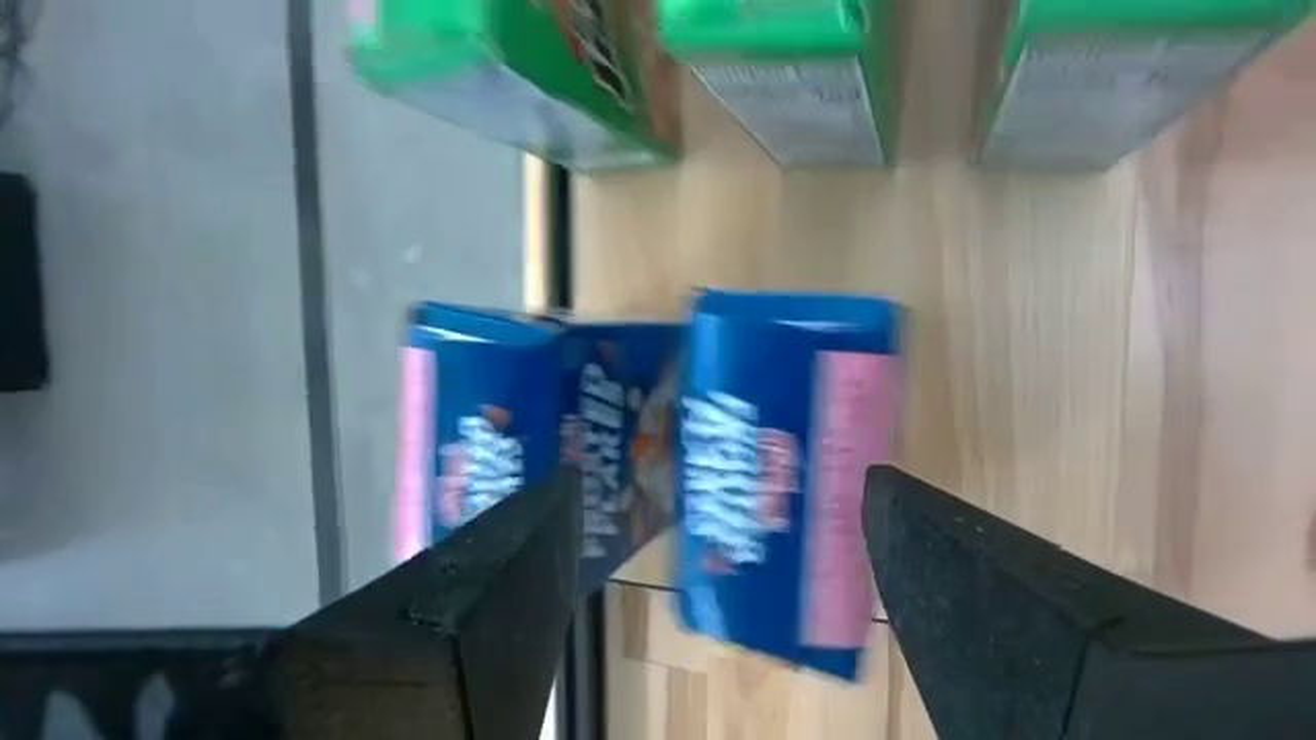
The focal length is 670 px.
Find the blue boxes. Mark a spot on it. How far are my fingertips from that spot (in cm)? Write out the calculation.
Where the fingertips would meet: at (725, 492), depth ≈ 11.0 cm
Blue boxes: at (792, 473), depth ≈ 12.4 cm
Forward = object depth − fingertip depth = 12.4 − 11.0 = 1.4 cm
Right of the fingertips ≈ 1.4 cm
Down from the fingertips ≈ -0.1 cm
Total distance = √(forward² + right² + down²) = √(1.4² + 1.4² + (-0.1)²) = 2.0 cm
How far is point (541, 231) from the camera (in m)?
0.314
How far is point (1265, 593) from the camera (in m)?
0.235
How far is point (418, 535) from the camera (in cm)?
15.6
